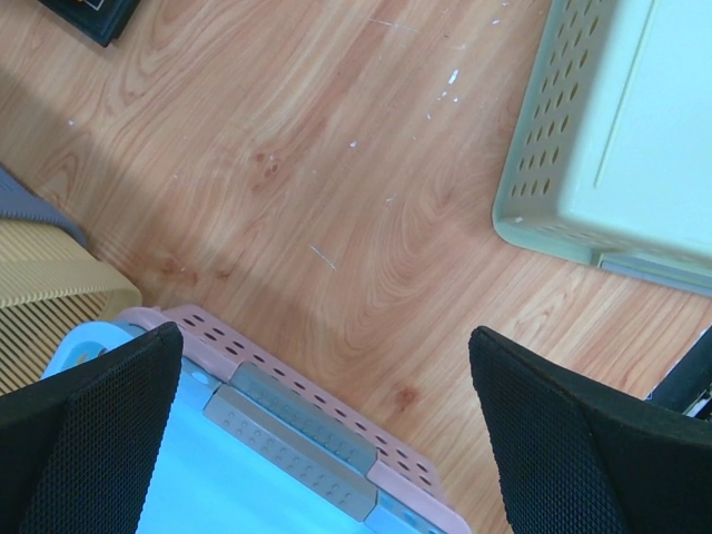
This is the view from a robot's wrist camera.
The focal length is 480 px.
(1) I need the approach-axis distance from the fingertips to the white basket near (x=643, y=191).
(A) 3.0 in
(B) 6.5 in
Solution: A
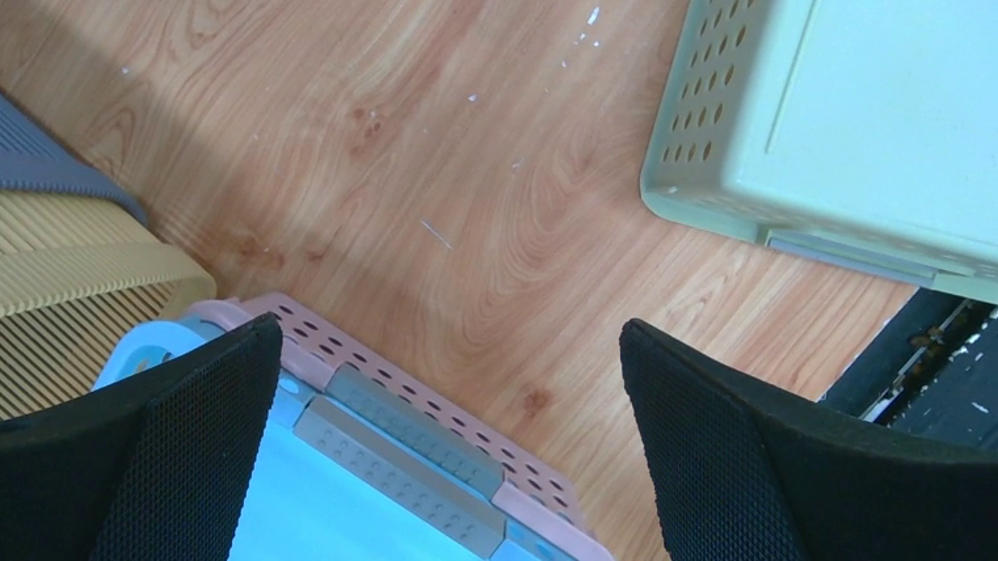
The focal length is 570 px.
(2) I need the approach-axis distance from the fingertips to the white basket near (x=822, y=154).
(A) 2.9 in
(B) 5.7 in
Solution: A
